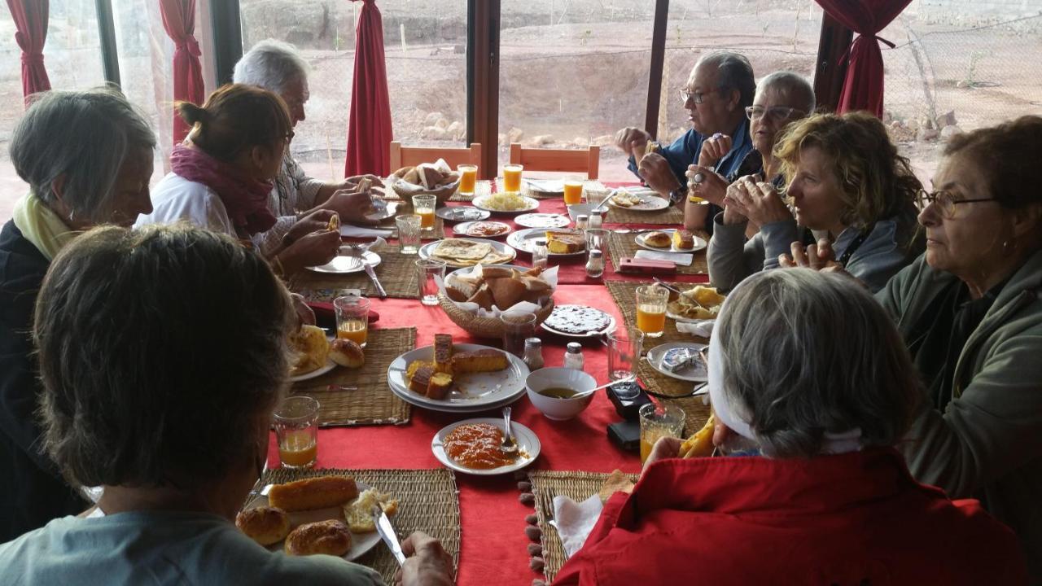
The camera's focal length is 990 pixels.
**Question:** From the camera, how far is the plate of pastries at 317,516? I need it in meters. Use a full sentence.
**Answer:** In camera coordinates, the plate of pastries at 317,516 has a depth of 1.647 meters.

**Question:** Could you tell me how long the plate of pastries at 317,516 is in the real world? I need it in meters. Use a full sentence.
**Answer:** Taking its longest dimension, the plate of pastries at 317,516 measures about 0.263 meters.

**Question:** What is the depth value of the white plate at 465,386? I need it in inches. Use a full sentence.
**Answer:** The camera is separated from the white plate at 465,386 by 82.3 inches.

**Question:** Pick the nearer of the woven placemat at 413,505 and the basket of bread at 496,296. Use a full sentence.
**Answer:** Looking at the woven placemat at 413,505 and the basket of bread at 496,296, what sits nearer the lens is the woven placemat.

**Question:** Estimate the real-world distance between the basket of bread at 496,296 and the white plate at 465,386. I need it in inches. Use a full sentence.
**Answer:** Measured in 3D, the distance from the basket of bread at 496,296 to the white plate at 465,386 is 12.9 inches.

